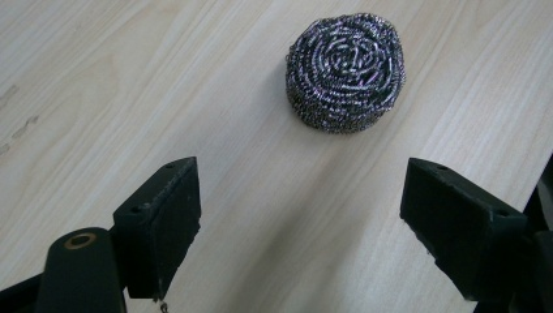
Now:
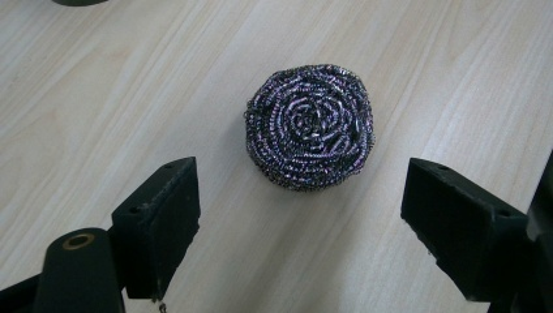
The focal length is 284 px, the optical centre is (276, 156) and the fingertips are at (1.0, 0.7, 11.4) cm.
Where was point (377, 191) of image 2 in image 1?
[401, 141]
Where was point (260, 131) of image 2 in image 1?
[302, 66]
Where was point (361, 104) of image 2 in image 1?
[395, 47]
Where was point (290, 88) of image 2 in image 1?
[330, 31]
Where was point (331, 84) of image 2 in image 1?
[368, 29]
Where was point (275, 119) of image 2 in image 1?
[317, 56]
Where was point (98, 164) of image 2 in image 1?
[148, 103]
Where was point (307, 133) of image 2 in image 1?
[345, 68]
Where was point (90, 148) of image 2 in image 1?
[141, 88]
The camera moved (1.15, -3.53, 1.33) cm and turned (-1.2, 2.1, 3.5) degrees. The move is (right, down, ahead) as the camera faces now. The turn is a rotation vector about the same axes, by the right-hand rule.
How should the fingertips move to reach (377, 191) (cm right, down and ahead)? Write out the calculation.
In image 1: (401, 141)
Lens distortion: small
With the camera's turn undone = (401, 141) rotated by (1.2, -2.1, -3.5) degrees = (388, 128)
Parallax in y = 128 − 191 = -63 px
Pixels from centre = 128 − 156 = -28 px
Depth = (focal length × move down − pixels from centre × move ahead) ÷ parallax = (284 × (-3.53) − (-28) × 1.33) ÷ (-63) = (-1002.52 − (-37.24)) ÷ (-63) = -965.28 ÷ (-63) = 15.3 cm
Right of the camera = (x − centre x) × depth ÷ focal length = (377 − 276) × 15.3 ÷ 284 = 5.4 cm
Down from the camera = (y − centre y) × depth ÷ focal length = (191 − 156) × 15.3 ÷ 284 = 1.9 cm
Offset = (right, down, depth) − fingertips = (5.4, 1.9, 15.3) − (1.0, 0.7, 11.4) = (4.4, 1.2, 3.9) cm
Between the fingers? no
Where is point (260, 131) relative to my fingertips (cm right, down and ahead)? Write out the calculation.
In image 1: (302, 66)
Lens distortion: small
With the camera's turn undone = (302, 66) rotated by (1.2, -2.1, -3.5) degrees = (286, 59)
Parallax in y = 59 − 131 = -72 px
Pixels from centre = 59 − 156 = -97 px
Depth = (focal length × move down − pixels from centre × move ahead) ÷ parallax = (284 × (-3.53) − (-97) × 1.33) ÷ (-72) = (-1002.52 − (-129.01)) ÷ (-72) = -873.51 ÷ (-72) = 12.1 cm
Right of the camera = (x − centre x) × depth ÷ focal length = (260 − 276) × 12.1 ÷ 284 = -0.7 cm
Down from the camera = (y − centre y) × depth ÷ focal length = (131 − 156) × 12.1 ÷ 284 = -1.1 cm
Offset = (right, down, depth) − fingertips = (-0.7, -1.1, 12.1) − (1.0, 0.7, 11.4) = (-1.7, -1.8, 0.7) cm
Between the fingers? maybe
